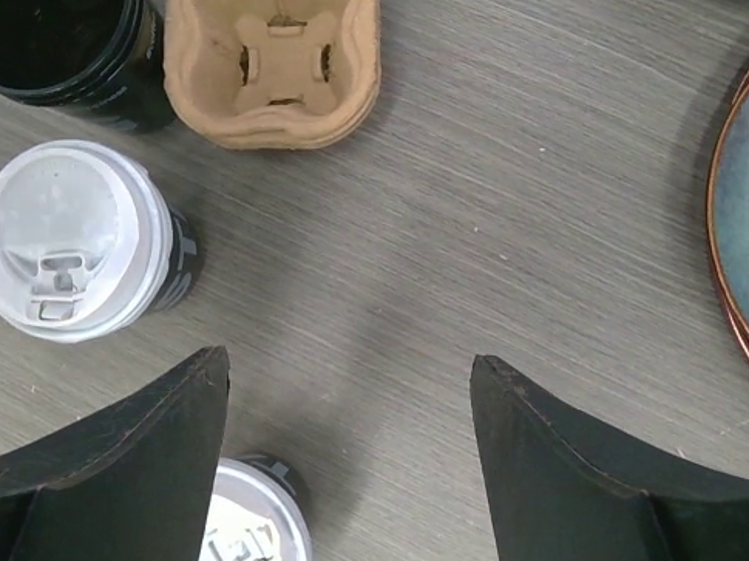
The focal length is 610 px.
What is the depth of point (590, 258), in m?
0.33
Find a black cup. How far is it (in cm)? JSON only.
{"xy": [51, 20], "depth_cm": 31.5}
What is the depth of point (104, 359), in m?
0.36
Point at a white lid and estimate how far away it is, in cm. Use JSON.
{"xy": [62, 237], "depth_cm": 26.2}
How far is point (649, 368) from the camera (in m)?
0.33
